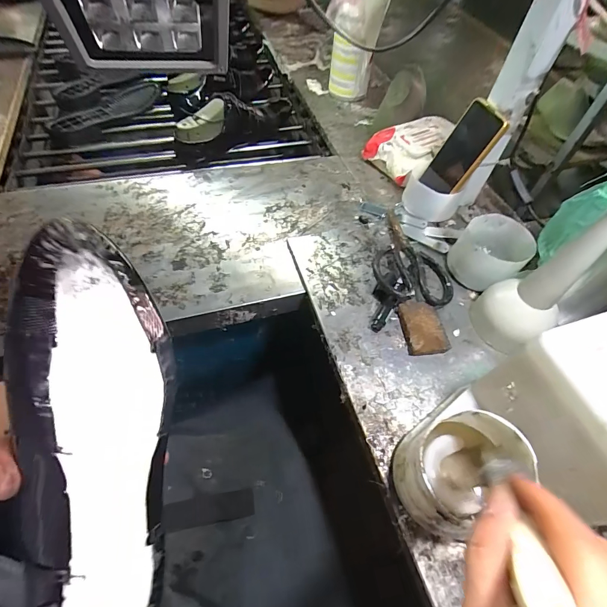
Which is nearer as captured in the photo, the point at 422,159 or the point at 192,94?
the point at 422,159

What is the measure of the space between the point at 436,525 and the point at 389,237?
379 mm

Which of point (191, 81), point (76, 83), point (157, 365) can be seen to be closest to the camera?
point (157, 365)

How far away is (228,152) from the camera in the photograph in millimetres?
785

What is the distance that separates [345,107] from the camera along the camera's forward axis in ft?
2.58

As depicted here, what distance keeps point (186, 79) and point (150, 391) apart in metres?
0.78

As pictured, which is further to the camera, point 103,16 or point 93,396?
point 103,16

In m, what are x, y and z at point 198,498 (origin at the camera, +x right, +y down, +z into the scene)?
(-0.132, 0.245, 0.441)

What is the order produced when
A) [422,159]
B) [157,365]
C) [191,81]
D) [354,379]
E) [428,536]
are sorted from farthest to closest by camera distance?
[191,81] → [422,159] → [354,379] → [428,536] → [157,365]

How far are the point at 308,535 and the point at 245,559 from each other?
0.08 m

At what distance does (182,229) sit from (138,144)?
0.41m

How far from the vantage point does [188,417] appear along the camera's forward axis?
1.594 feet

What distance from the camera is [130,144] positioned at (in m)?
0.80

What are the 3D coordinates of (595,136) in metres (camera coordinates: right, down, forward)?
(0.727, -0.415, 0.875)

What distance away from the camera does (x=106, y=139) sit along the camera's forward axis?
0.80 m

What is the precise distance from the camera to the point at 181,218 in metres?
0.55

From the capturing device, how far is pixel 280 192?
59.9cm

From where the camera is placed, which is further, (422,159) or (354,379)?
(422,159)

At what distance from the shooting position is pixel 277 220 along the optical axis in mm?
556

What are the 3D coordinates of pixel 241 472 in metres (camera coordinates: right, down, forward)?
(-0.085, 0.231, 0.482)

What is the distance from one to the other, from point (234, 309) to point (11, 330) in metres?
0.28

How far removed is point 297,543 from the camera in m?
0.47

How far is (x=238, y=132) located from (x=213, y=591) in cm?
78.9
